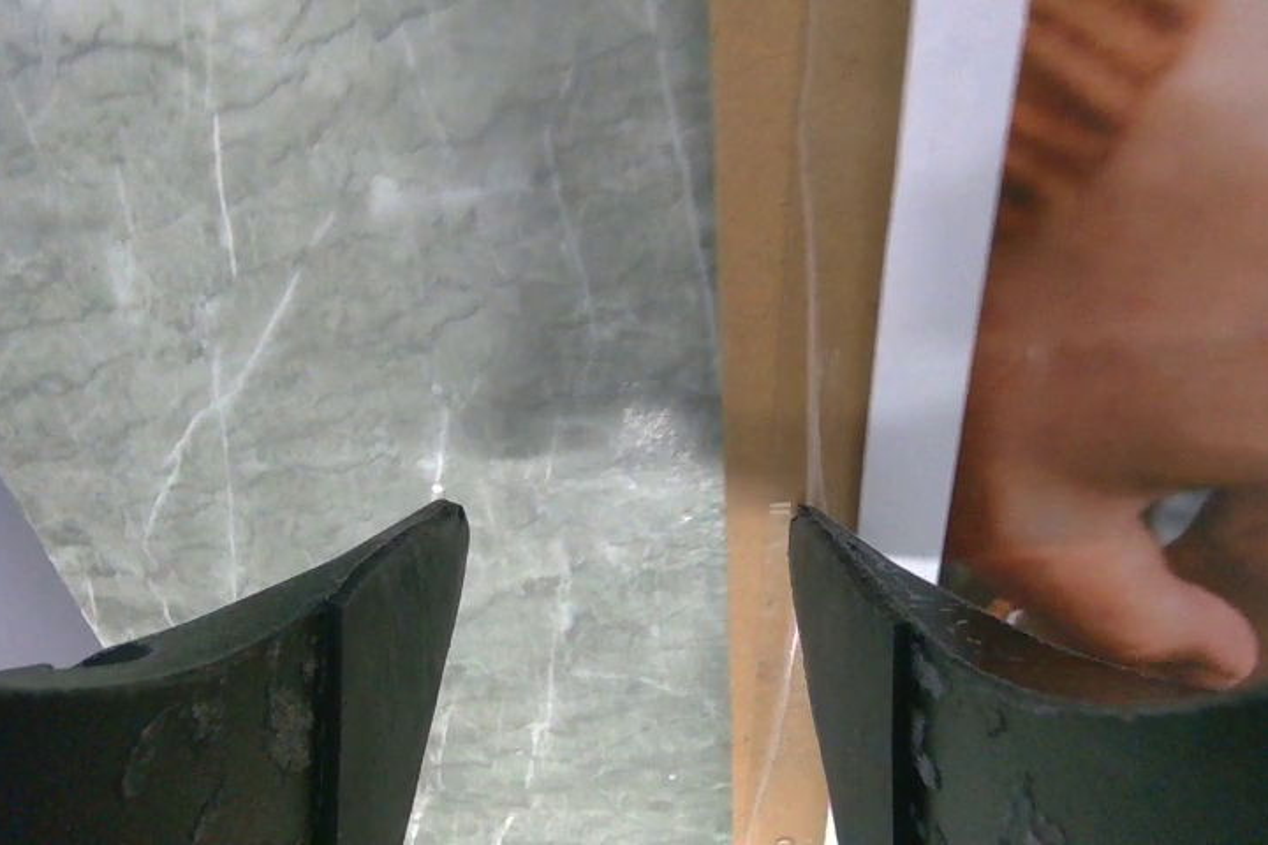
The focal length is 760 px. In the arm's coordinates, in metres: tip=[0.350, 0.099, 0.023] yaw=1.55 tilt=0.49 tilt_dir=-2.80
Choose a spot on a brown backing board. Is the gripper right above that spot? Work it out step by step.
Brown backing board: pixel (809, 62)
Where the gripper would land: (638, 483)
Offset right in the picture ≈ 0.028 m
Offset up in the picture ≈ 0.081 m
Picture right, in the arm's axes = (cos(yaw), sin(yaw)) = (cos(1.55), sin(1.55)) = (0.021, 1.000)
Picture up, in the arm's axes = (-sin(yaw), cos(yaw)) = (-1.000, 0.021)
Move = offset right · picture right + offset up · picture up = 0.028 · (0.021, 1.000) + 0.081 · (-1.000, 0.021) = (-0.080, 0.030) m
Goal = tip + move = (0.350, 0.099) + (-0.080, 0.030) = (0.270, 0.129) m
Distance to move = √((-0.080)² + 0.030²) = 0.085 m
Lined up (within 0.02 m)? 0.085 ≥ 0.02, so no
